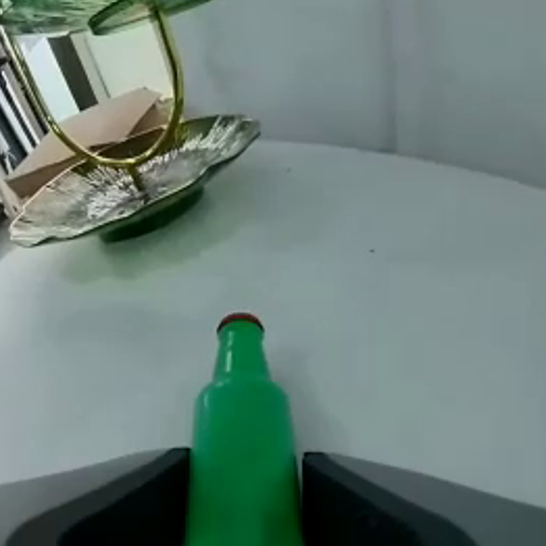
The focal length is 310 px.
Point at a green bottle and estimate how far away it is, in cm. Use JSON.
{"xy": [244, 461], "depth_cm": 9.1}
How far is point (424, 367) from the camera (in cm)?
13.4
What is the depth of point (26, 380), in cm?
18.8
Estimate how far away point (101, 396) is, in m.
0.167
